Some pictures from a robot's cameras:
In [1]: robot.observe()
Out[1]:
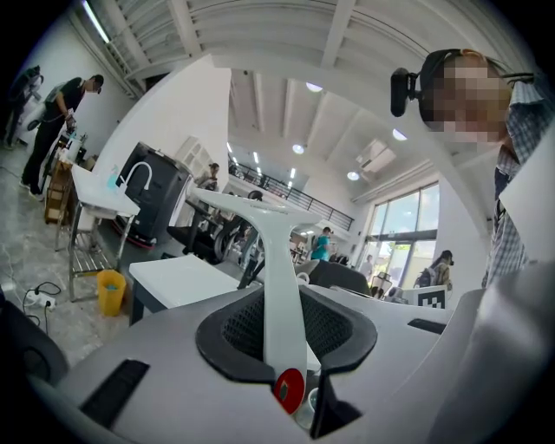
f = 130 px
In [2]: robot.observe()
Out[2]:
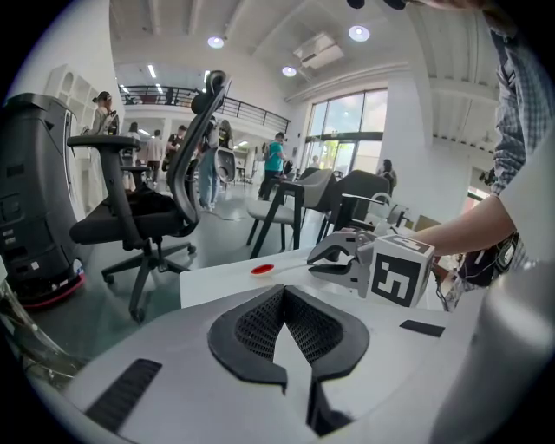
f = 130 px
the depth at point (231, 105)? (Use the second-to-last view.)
4.66 m

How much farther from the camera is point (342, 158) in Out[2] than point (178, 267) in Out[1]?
3.41 m

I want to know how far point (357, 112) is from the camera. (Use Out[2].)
3.14 m

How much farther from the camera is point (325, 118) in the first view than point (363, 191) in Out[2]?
3.56 m

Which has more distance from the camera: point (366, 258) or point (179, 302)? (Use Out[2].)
Point (179, 302)

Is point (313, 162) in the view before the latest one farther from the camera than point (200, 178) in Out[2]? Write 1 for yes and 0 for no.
1

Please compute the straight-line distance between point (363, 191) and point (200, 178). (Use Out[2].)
1.74 m

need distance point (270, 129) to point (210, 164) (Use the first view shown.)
4.70 m

